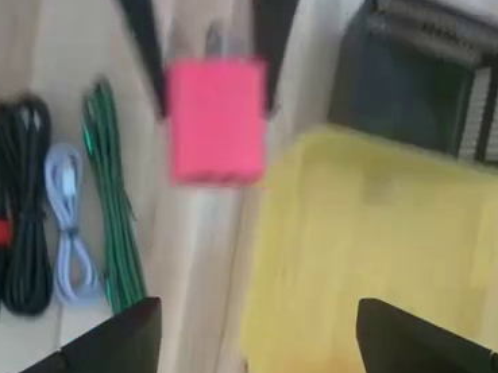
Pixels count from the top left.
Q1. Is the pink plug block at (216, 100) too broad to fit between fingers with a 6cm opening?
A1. Nope

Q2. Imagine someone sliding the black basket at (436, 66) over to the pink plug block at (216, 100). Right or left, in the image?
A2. left

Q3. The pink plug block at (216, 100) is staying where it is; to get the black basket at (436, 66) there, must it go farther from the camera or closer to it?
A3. closer

